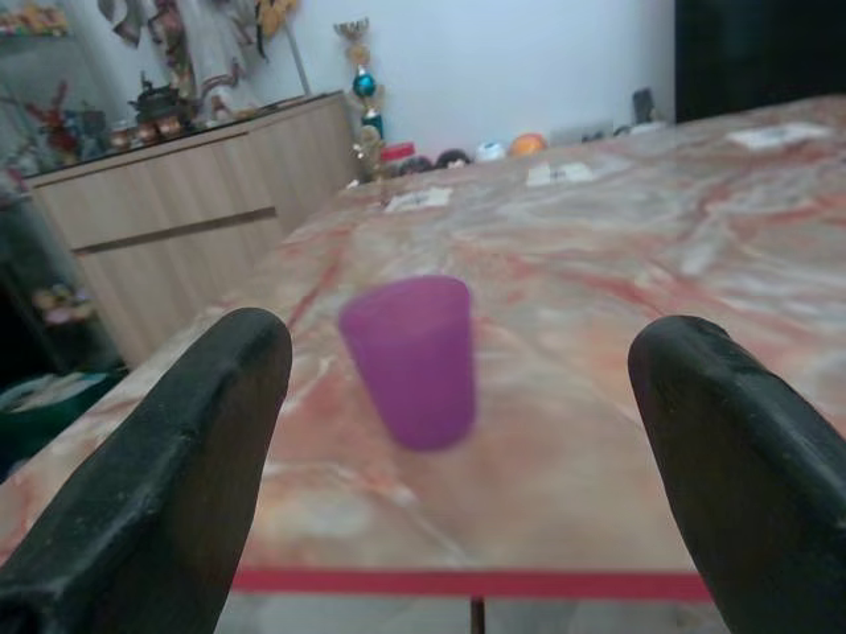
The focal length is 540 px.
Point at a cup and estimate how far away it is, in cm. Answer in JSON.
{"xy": [411, 358], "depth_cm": 25.3}
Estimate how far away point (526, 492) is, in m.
0.255
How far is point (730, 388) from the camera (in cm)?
7.4
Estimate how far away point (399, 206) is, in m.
0.824
